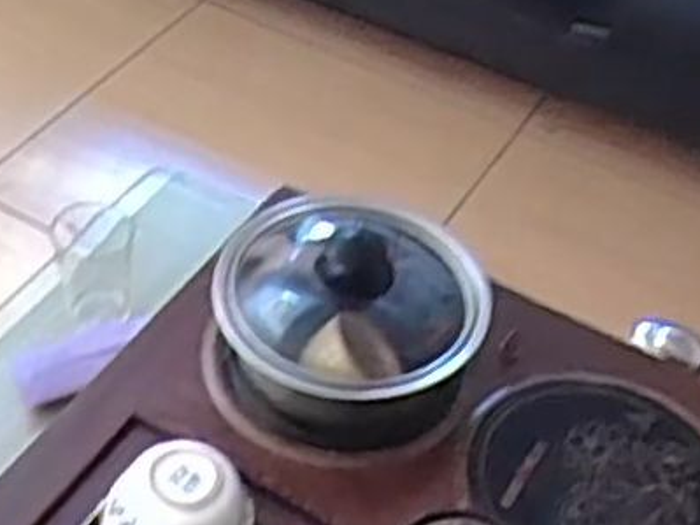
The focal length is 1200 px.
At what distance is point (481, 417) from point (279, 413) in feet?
0.500

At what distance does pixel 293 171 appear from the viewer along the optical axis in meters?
2.007

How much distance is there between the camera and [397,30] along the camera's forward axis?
6.041ft

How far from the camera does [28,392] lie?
94.4 centimetres

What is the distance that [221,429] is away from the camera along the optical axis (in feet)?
2.764

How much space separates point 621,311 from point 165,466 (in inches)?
41.53

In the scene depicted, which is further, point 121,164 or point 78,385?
point 121,164

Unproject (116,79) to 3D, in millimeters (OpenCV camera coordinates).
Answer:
(-366, -287, 1866)

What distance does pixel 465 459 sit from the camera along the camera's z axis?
827 millimetres

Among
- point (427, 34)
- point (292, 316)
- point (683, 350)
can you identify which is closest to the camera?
point (292, 316)

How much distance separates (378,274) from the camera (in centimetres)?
83.1

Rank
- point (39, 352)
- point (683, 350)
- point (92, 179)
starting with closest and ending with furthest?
point (39, 352)
point (683, 350)
point (92, 179)

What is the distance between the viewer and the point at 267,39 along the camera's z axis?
77.12 inches

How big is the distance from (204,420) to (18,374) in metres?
0.195

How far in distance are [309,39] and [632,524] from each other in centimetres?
127.8

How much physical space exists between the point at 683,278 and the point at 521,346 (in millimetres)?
861

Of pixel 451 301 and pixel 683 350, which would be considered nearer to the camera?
pixel 451 301

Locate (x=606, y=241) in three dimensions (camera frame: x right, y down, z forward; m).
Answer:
(0.368, -0.030, 1.765)

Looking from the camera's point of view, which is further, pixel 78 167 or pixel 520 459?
pixel 78 167

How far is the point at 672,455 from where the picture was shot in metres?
0.864

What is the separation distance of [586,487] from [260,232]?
0.301 m

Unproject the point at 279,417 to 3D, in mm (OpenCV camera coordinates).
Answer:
(-50, 109, 840)

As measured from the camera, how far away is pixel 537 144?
1.862 m
